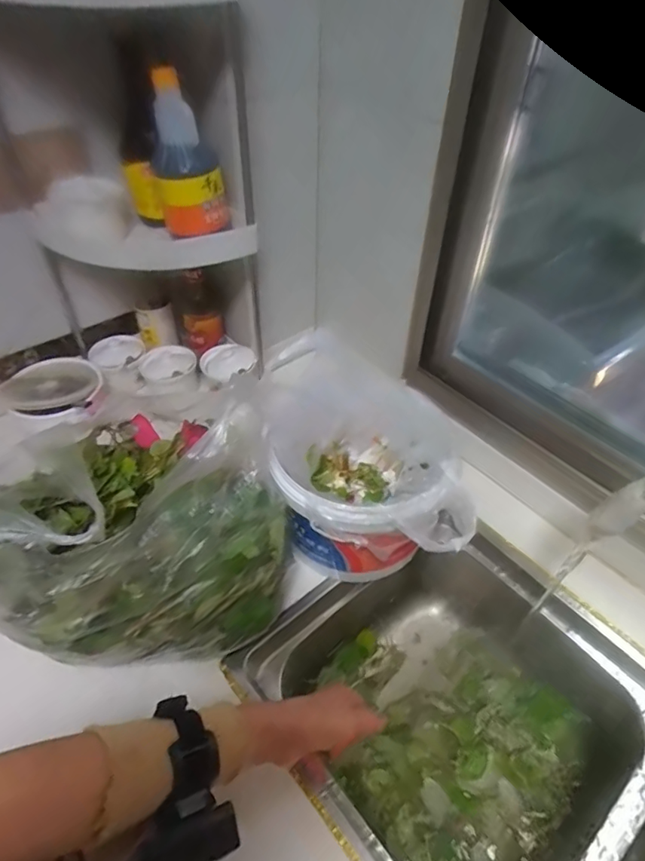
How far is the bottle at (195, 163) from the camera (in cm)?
68.9
